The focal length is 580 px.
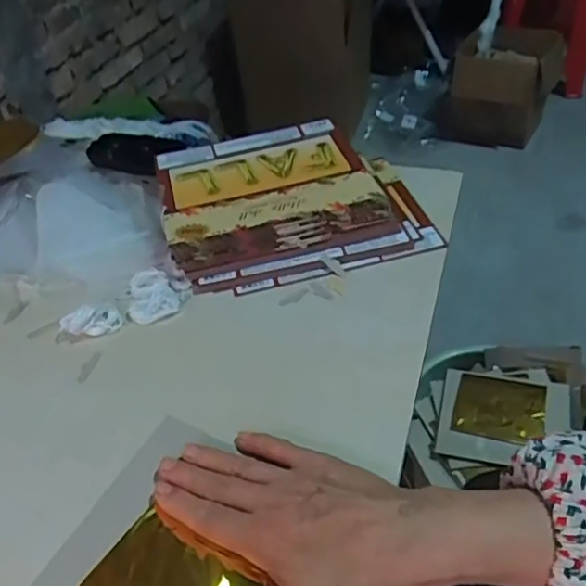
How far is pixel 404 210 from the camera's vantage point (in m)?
0.539

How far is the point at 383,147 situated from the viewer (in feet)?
6.630

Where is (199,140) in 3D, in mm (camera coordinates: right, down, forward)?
(-204, -334, 1268)

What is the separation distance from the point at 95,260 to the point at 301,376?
215 millimetres

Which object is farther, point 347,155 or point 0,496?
point 347,155

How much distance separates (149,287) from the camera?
0.492 m

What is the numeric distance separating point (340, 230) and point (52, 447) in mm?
282

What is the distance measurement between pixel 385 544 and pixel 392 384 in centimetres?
13.7

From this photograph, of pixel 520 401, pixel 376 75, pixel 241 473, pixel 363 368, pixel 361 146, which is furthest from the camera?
pixel 376 75

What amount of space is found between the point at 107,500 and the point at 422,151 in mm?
2007

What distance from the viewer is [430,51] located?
1882mm

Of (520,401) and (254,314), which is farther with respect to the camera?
(520,401)

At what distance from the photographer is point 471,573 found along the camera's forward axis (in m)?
0.285

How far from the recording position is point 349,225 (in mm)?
503

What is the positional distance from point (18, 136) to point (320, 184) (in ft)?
1.337

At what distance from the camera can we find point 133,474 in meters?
0.382

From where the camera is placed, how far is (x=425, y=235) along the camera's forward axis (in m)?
0.520

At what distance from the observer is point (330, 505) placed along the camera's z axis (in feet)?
1.018

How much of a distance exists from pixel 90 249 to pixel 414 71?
75.71 inches

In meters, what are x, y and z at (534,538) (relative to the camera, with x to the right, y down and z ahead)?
(0.123, 0.125, 0.295)

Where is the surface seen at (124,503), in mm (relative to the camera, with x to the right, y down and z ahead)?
(-106, 132, 365)

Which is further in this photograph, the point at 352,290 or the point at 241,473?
the point at 352,290

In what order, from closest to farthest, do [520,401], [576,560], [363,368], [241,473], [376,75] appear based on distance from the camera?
[576,560] → [241,473] → [363,368] → [520,401] → [376,75]
